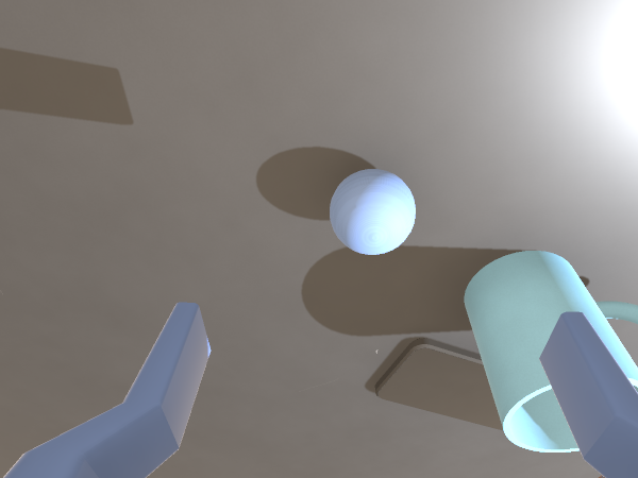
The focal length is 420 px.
fingertip plane to the ball at 372,211: 7.7 cm
approach-axis distance from fingertips to the mug at 521,328: 6.5 cm
camera depth of the phone at 440,382: 30.2 cm
tool tip to the surface at 237,310: 17.6 cm
the mug at 521,328 left-right offset from the jaws: 7.6 cm to the right
